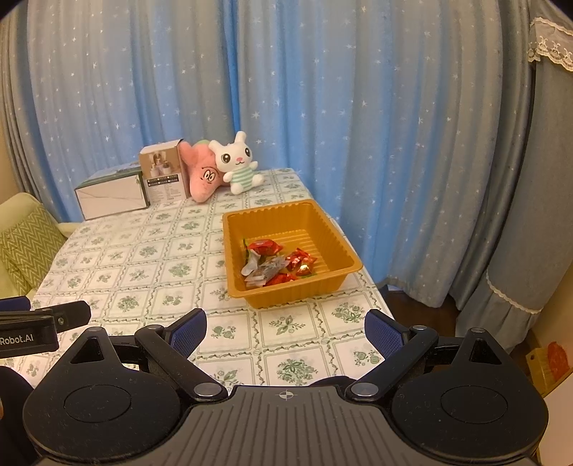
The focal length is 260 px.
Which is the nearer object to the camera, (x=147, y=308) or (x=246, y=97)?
(x=147, y=308)

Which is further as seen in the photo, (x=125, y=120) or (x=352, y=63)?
(x=125, y=120)

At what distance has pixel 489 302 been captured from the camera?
96.1cm

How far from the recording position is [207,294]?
1.590ft

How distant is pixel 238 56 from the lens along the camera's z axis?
76.8cm

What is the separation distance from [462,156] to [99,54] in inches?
65.01

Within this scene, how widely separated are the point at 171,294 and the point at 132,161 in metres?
0.898

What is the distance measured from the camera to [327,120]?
0.948 m

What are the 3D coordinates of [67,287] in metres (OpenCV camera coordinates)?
(-0.539, 0.097, 0.499)

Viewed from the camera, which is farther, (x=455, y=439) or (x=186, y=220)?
(x=186, y=220)

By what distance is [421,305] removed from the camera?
138.1 centimetres

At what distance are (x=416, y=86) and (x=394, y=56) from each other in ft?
0.486

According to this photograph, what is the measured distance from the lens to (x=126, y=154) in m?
1.035

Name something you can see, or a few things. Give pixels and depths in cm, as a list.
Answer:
- snacks (276, 265): 48.0 cm

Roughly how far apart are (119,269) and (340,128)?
89.8cm

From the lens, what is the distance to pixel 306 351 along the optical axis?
0.377 metres

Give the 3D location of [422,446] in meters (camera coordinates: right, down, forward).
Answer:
(0.026, 0.038, 0.036)

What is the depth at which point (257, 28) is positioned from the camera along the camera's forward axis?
70.0cm
